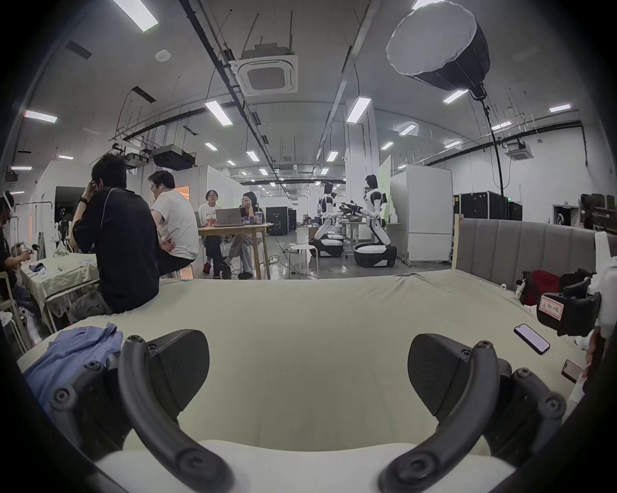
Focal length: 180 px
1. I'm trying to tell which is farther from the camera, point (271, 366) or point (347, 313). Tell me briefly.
The farther one is point (347, 313).
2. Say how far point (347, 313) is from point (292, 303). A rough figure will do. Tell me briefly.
Somewhere around 8 inches.
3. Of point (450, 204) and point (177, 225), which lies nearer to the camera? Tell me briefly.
Point (177, 225) sits closer.
